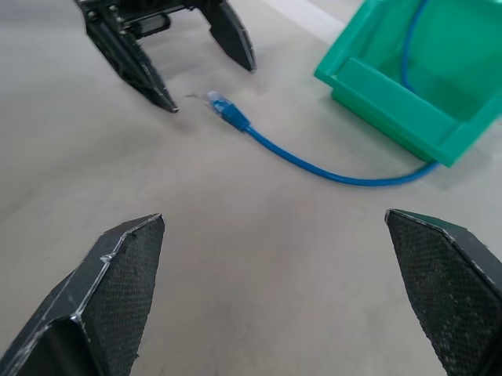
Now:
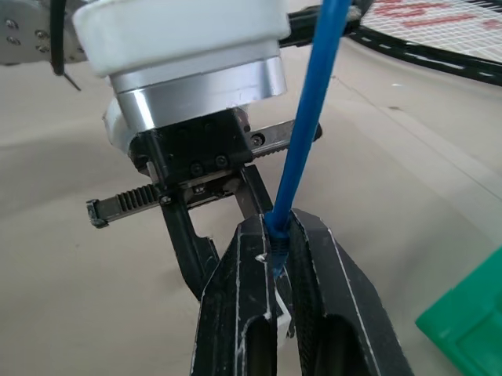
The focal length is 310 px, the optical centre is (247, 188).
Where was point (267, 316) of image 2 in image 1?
on the gripper
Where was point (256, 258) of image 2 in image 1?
on the gripper
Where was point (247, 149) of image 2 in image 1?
out of view
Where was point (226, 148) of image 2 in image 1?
out of view
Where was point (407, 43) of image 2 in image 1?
out of view
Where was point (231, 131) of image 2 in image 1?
out of view
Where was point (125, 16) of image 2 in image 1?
out of view
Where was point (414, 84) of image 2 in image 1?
out of view
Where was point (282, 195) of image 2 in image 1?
on the gripper
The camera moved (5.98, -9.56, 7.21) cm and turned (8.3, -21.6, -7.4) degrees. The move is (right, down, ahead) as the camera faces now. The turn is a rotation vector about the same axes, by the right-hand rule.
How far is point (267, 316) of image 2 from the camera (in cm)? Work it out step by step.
In image 1: it moves with the camera, so can't triangulate
Depth ≈ 5.8 cm
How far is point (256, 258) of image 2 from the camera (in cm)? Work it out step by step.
In image 1: it moves with the camera, so can't triangulate
Depth ≈ 7.0 cm
